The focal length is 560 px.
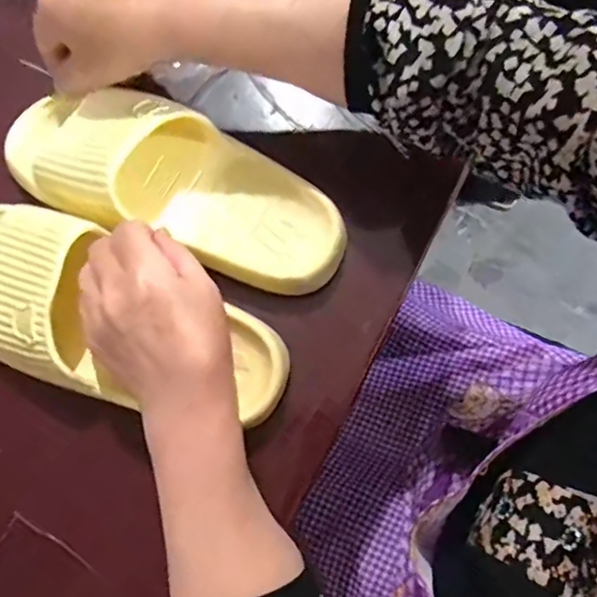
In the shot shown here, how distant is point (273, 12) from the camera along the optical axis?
13.43 inches

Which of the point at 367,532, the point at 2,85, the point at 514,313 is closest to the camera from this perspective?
the point at 2,85

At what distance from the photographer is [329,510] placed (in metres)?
0.589

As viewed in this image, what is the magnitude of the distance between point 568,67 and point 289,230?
200 mm

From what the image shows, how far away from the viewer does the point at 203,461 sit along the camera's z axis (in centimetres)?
31.1

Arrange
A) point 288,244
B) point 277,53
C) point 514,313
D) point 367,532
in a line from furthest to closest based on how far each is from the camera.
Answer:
1. point 514,313
2. point 367,532
3. point 288,244
4. point 277,53

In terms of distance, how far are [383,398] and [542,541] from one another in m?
0.370

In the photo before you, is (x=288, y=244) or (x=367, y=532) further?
(x=367, y=532)

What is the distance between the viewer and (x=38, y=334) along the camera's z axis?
34.5 cm

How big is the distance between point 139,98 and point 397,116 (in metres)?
0.188

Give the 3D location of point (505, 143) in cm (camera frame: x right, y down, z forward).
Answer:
(12.1, -9.1, 32.7)

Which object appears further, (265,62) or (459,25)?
(265,62)

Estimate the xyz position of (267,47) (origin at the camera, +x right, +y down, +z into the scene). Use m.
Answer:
(-0.019, -0.156, 0.351)

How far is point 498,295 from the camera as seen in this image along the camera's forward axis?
127.1 cm

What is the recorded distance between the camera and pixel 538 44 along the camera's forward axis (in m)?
0.299

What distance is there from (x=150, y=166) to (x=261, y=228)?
4.03 inches

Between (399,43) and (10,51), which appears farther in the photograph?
(10,51)

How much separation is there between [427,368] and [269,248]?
298 mm

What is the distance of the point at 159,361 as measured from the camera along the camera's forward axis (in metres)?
0.314

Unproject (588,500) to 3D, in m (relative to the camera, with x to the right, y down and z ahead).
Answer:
(0.139, 0.096, 0.262)

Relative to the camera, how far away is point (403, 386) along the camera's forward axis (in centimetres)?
62.6

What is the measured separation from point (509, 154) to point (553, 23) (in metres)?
0.071

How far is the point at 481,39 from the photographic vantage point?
0.314 metres
